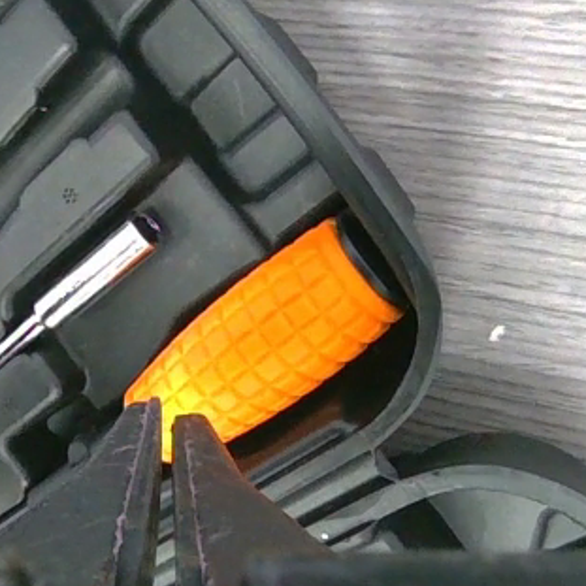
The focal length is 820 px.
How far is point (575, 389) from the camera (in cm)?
16.7
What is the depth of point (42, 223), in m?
0.176
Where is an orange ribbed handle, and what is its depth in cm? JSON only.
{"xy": [300, 317], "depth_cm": 15.2}
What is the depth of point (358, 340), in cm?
15.2
